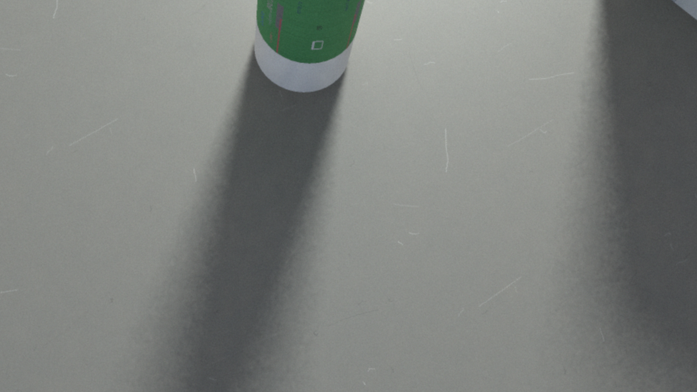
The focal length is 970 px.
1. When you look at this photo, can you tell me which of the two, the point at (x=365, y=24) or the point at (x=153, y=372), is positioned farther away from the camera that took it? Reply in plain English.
The more distant is the point at (x=365, y=24).
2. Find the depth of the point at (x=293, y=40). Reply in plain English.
Maybe 0.539 meters.
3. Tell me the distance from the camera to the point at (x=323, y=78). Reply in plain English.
About 0.588 meters from the camera.
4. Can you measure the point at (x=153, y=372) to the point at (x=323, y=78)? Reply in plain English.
It comes to 0.200 meters.
